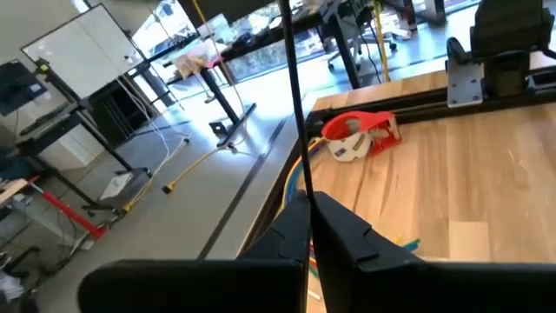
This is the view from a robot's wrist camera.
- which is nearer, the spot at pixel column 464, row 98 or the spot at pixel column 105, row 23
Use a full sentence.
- It looks like the spot at pixel column 464, row 98 is nearer.
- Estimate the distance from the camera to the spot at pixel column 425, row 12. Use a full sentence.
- The camera is 2.67 metres from the spot at pixel column 425, row 12.
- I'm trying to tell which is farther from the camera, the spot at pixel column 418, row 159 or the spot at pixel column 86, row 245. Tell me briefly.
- It's the spot at pixel column 86, row 245.
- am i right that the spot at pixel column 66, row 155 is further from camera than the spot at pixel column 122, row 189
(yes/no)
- yes
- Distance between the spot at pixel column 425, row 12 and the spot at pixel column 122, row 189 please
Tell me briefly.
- 3.45 metres
